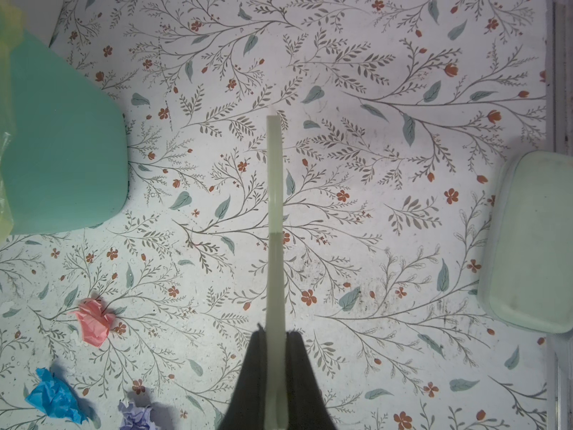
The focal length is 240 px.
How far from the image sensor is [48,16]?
14.19 inches

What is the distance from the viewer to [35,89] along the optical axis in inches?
8.20

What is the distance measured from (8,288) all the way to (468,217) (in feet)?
2.099

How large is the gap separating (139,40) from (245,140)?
9.14 inches

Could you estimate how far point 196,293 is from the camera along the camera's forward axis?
31.7cm

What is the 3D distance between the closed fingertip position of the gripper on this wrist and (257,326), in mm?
229

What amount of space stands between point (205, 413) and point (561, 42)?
61.3 centimetres

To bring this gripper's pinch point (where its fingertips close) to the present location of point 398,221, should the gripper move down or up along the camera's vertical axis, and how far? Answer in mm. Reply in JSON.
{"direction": "up", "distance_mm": 42}

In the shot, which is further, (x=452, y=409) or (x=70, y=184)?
(x=452, y=409)

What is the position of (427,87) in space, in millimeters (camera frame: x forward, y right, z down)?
(309, 179, -152)

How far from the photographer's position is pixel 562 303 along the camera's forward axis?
9.36 inches

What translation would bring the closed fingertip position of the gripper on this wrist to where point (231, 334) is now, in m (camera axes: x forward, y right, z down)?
(0.213, -0.066, 0.095)

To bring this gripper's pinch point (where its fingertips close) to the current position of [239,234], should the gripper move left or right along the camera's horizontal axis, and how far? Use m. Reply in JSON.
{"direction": "left", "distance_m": 0.058}

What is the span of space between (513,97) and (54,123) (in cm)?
51.1

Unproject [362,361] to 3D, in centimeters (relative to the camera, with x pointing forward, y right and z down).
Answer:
(29.1, 8.9, 16.2)

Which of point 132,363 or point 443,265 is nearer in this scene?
point 443,265

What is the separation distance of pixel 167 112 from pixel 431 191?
0.371 m

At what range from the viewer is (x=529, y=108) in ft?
0.972

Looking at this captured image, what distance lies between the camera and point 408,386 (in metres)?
0.285

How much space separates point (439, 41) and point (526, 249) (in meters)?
0.254

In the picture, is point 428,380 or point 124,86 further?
point 124,86

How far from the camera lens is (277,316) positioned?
0.295ft

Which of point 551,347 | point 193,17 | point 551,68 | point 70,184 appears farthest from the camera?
point 193,17

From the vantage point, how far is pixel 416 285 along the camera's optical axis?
292 mm

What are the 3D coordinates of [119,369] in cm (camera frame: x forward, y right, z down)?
(31.8, -22.5, 19.4)

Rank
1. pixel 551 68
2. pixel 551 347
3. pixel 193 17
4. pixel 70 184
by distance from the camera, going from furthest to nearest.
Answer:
pixel 193 17
pixel 551 68
pixel 551 347
pixel 70 184

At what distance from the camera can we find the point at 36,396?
0.314m
